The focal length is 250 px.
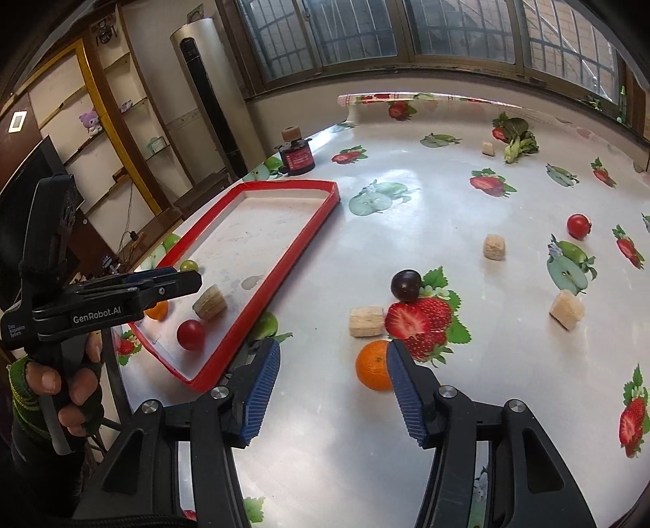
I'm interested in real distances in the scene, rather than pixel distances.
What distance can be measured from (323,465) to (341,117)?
1.752 meters

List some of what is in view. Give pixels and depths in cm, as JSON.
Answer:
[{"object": "red tray", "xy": [274, 278], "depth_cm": 24.0}]

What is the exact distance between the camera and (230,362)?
214mm

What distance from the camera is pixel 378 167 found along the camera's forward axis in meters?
0.387

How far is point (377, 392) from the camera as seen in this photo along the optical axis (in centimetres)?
17.0

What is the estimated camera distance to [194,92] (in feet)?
4.155

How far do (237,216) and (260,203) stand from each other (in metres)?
0.043

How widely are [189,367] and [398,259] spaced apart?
24.4 centimetres

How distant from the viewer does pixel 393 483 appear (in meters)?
0.123

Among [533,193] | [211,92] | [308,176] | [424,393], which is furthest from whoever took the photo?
[211,92]

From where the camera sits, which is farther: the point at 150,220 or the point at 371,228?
the point at 150,220

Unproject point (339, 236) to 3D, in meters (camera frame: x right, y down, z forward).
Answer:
(0.010, -0.051, 0.292)

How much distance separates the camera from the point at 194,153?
1723mm

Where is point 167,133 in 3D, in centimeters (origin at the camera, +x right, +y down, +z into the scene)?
(-126.3, -112.2, 136.8)

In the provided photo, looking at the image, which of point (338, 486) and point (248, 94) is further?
point (248, 94)

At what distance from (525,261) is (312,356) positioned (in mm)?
235

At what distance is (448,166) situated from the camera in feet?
1.146

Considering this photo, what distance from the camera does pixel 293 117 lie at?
63.18 inches
